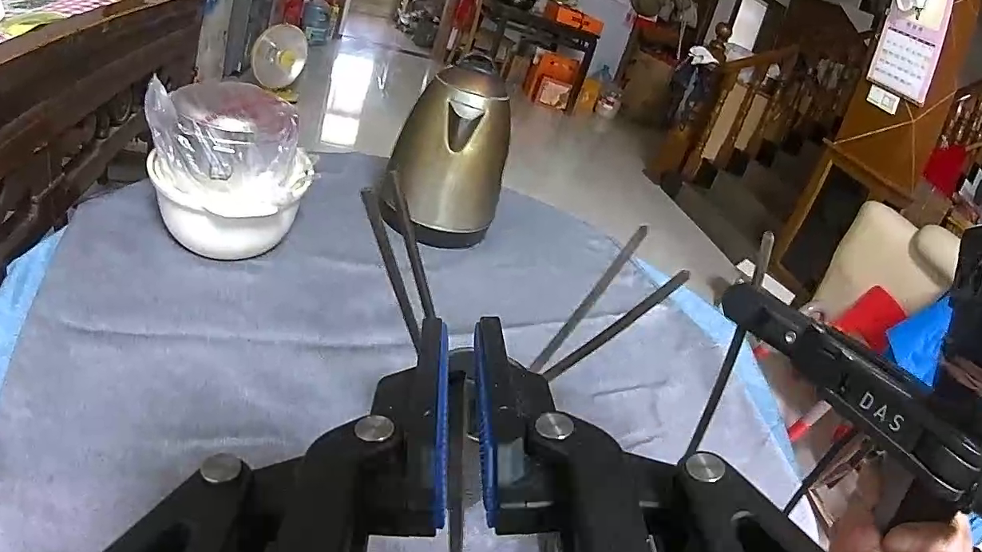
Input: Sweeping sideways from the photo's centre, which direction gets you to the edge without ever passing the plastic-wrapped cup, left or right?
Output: right
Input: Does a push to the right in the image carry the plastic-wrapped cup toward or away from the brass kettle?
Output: toward
